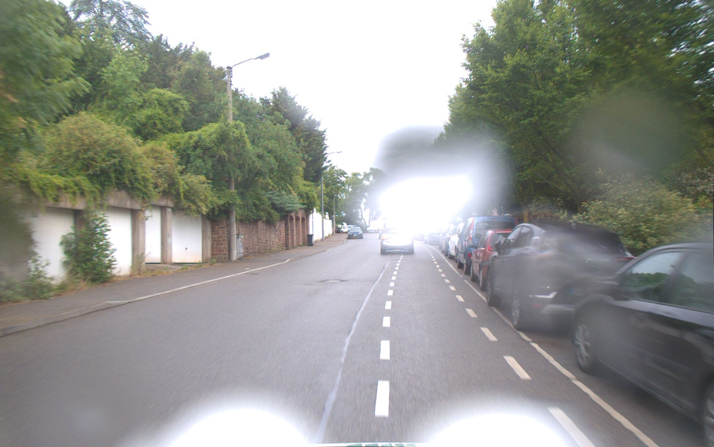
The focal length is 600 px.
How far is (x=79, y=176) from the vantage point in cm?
1691

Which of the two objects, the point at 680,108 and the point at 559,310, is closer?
the point at 559,310

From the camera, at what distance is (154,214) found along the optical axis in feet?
75.5

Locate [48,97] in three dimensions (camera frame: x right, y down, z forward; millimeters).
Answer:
(-6237, -2317, 11917)

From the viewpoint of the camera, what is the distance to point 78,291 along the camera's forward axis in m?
14.7

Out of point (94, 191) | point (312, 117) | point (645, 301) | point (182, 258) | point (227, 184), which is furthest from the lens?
point (312, 117)

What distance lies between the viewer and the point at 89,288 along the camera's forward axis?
15.4m

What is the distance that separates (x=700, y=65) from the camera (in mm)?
6693

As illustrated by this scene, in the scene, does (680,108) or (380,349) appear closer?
(380,349)

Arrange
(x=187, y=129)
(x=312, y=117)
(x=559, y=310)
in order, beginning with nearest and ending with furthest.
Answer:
(x=559, y=310) → (x=187, y=129) → (x=312, y=117)

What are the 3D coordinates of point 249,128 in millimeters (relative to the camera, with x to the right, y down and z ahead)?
(-5682, -4360, 30166)

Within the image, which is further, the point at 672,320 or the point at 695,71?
the point at 695,71

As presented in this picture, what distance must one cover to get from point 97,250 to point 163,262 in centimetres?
698

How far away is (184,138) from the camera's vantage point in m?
27.4

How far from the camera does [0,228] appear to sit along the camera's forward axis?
1193cm

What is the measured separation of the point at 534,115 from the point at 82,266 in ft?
40.8

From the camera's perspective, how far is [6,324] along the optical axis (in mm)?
8734

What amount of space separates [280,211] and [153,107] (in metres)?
12.9

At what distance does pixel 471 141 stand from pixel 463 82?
681 cm

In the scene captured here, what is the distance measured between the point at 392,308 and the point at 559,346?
11.8 ft

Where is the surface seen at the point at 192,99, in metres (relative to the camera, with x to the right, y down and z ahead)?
(-8.85, -5.93, 31.17)

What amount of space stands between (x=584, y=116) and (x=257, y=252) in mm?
21520

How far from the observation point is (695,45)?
23.0 ft
